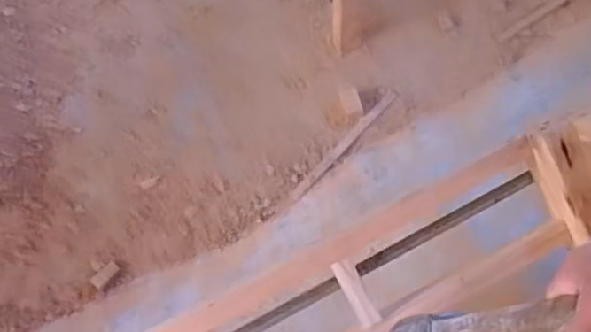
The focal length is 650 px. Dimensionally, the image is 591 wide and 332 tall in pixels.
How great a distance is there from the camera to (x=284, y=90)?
1.550 metres

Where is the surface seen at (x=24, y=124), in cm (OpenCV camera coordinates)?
(-64.6, -9.7, 161.5)

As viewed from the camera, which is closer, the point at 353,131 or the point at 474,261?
the point at 474,261

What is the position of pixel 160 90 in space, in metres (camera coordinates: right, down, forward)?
(-0.318, -0.178, 1.593)

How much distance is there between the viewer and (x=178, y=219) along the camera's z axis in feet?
4.865

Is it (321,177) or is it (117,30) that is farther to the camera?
(117,30)

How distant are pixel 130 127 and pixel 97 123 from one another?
0.088 metres

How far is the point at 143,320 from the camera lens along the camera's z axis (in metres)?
1.360

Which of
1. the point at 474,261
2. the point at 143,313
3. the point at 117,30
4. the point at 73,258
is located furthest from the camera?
the point at 117,30

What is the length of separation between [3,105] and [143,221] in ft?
1.531

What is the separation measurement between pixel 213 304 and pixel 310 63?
66.0cm

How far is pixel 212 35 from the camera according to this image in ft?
5.404

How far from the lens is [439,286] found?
3.683ft

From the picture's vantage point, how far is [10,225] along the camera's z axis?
5.074ft

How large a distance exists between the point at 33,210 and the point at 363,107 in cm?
80.0

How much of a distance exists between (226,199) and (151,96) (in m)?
0.325

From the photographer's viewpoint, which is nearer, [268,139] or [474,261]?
[474,261]

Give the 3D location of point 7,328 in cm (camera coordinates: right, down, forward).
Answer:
(-63.1, 35.9, 146.3)

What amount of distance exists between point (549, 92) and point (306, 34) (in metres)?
0.580

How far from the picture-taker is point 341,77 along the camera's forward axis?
1530 millimetres

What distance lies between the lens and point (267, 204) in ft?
4.773

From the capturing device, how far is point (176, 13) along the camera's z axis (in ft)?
5.514

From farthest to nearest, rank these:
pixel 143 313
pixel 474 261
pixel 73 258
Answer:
pixel 73 258
pixel 143 313
pixel 474 261
